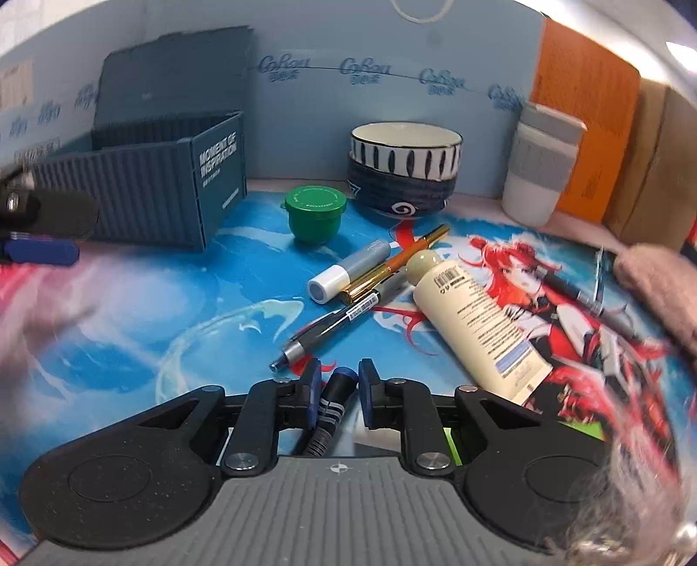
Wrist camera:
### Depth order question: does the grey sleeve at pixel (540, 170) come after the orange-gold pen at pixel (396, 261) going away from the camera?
Yes

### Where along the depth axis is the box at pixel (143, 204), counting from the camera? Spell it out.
Twenty-two centimetres

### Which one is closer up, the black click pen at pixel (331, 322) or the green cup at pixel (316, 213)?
The black click pen

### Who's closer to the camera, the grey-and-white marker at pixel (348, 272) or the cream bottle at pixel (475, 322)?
The cream bottle

